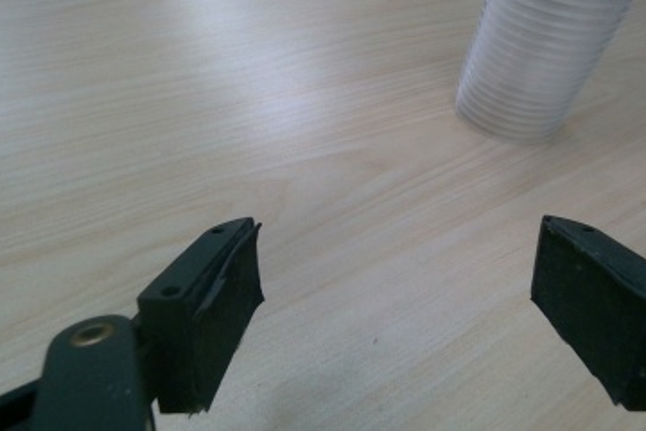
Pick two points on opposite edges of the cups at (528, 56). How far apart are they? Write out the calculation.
True span ≈ 6.5 cm
Edge pixels: (474, 38), (588, 77)
Apparent span = sqrt((588 - 474)^2 + (77 - 38)^2) = 120 px
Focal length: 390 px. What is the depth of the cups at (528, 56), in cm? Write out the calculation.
Depth = focal length * true span / apparent span = 390 * 6.5 / 120 = 21.1 cm
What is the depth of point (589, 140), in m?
0.25
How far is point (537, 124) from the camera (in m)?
0.23
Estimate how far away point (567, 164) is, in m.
0.23
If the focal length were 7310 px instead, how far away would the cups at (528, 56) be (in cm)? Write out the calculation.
Depth = focal length * true span / apparent span = 7310 * 6.5 / 120 = 396.0 cm
